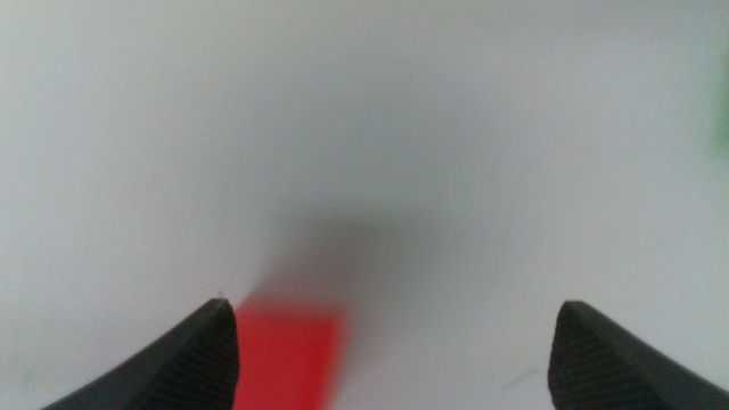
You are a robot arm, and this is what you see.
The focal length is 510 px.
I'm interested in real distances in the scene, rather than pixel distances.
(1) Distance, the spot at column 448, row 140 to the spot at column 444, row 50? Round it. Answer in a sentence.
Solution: The spot at column 444, row 50 lies at a distance from the spot at column 448, row 140 of about 4 cm.
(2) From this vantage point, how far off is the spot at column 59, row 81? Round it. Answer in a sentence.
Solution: The distance between the lens and the spot at column 59, row 81 is 24 cm.
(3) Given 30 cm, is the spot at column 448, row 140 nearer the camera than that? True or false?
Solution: true
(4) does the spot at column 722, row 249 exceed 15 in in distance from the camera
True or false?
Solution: false
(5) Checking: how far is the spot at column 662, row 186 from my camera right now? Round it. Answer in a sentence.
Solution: Measured from the camera, the spot at column 662, row 186 is 26 cm away.
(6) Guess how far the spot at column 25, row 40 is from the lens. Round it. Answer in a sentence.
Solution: In camera coordinates, the spot at column 25, row 40 has a depth of 23 cm.
